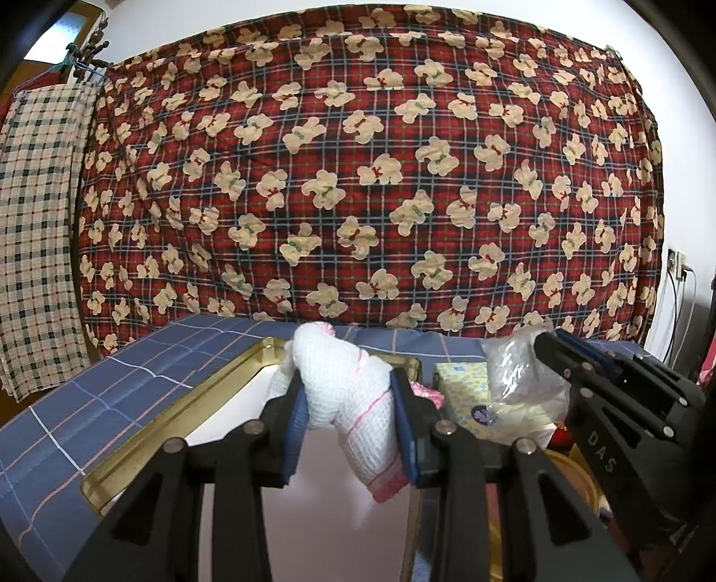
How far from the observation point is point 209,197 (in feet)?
1.52

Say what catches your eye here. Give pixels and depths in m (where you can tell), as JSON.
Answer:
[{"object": "hanging red bear-print blanket", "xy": [358, 179], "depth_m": 0.431}, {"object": "gold-rimmed tray", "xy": [195, 403], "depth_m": 0.211}, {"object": "yellow patterned tissue pack", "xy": [466, 385], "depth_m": 0.237}, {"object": "blue checked tablecloth", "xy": [90, 403]}]

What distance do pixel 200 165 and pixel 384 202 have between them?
38.2cm

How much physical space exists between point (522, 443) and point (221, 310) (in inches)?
24.03

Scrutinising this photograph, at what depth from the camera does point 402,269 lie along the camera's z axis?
47.8 cm

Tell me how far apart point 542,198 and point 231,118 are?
64.3 centimetres

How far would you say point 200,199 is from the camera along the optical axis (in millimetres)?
464

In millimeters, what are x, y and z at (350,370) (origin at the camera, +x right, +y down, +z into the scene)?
(0, 26, 109)

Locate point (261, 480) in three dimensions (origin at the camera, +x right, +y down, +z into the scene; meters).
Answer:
(-0.025, 0.048, 0.062)

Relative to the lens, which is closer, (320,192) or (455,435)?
(455,435)

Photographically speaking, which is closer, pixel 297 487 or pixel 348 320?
pixel 297 487

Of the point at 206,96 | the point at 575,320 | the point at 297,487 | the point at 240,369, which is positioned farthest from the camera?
the point at 575,320

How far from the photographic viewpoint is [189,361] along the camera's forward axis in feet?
1.14

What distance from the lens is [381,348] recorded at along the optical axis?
0.45 meters

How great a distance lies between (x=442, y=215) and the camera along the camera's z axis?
44.1 centimetres

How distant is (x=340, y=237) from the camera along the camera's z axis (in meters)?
0.47

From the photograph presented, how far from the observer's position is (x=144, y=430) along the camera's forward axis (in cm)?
14.6
